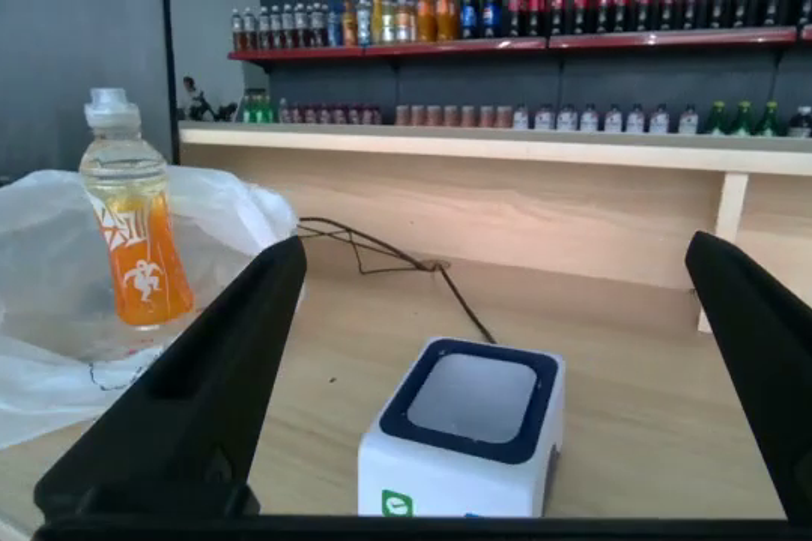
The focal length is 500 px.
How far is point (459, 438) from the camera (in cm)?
26.8
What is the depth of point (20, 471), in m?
0.34
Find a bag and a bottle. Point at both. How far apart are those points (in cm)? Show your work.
Bag: at (36, 373), depth ≈ 40.6 cm
Bottle: at (124, 166), depth ≈ 46.0 cm
Difference in the image plane ≈ 18.6 cm
Depth difference = 46.0 - 40.6 = 5.4 cm
Total distance = √(difference in the image plane² + depth difference²) = √(18.6² + 5.4²) = 19.4 cm
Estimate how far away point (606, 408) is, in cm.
39.1
